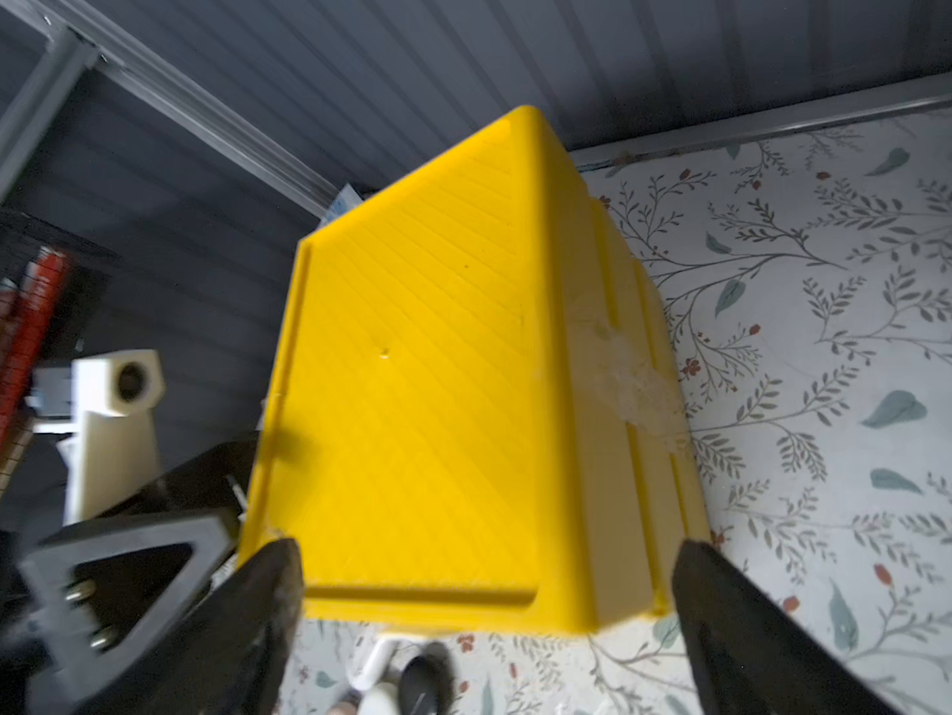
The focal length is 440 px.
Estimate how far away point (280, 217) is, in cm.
73.1
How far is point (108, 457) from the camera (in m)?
0.237
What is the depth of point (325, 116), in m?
0.588
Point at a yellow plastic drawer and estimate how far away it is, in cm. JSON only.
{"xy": [465, 480], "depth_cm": 16.1}
